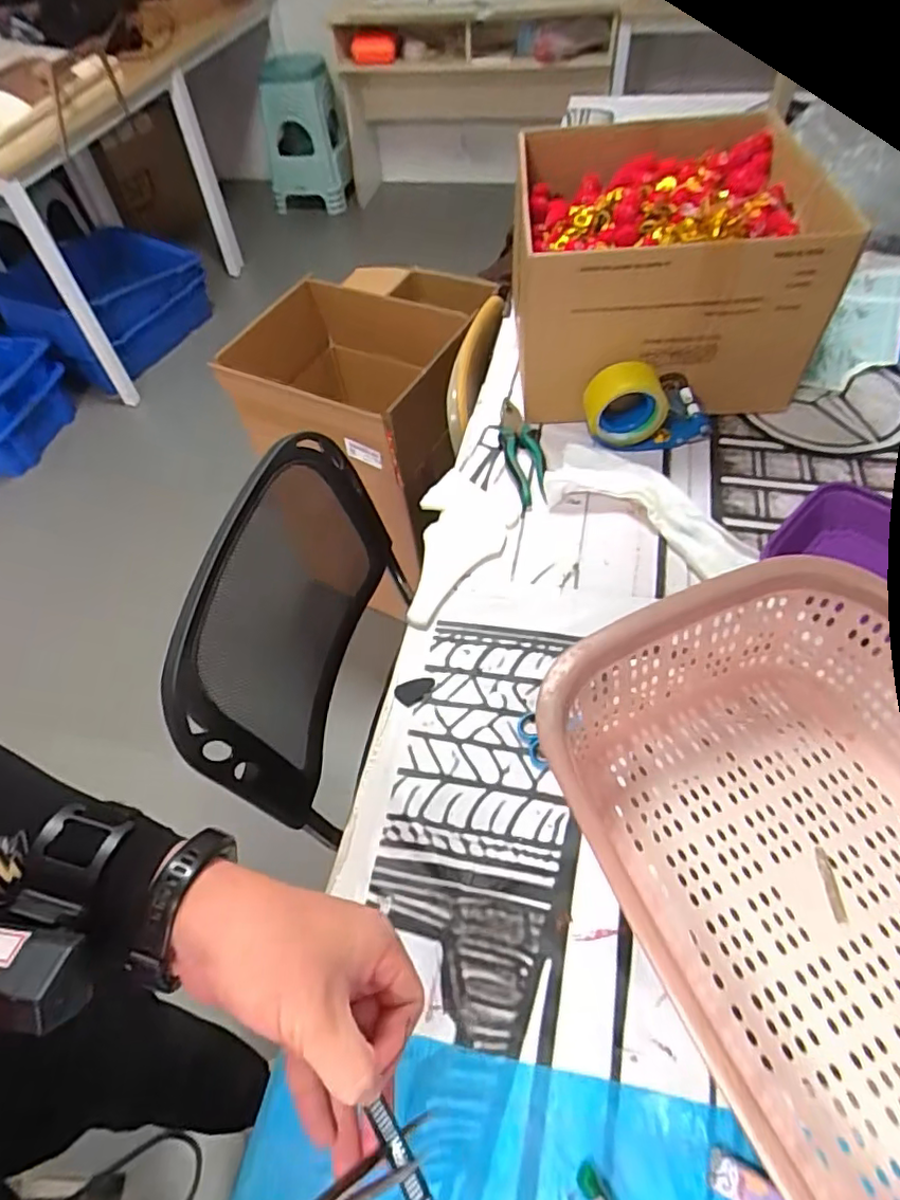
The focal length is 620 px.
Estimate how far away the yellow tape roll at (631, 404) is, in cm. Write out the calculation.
Edge pixels: (625, 361), (624, 449)
True size across the line of sight ≈ 11.5 cm
Apparent size = √((625 − 624)² + (449 − 361)²) = 88 px
Distance from the camera = focal length × true size ÷ apparent size = 620 × 11.5 ÷ 88 = 81.0 cm
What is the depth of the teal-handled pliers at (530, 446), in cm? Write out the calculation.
Edge pixels: (510, 400), (543, 497)
True size across the line of sight ≈ 13.7 cm
Apparent size = √((543 − 510)² + (497 − 400)²) = 102 px
Distance from the camera = focal length × true size ÷ apparent size = 620 × 13.7 ÷ 102 = 83.3 cm
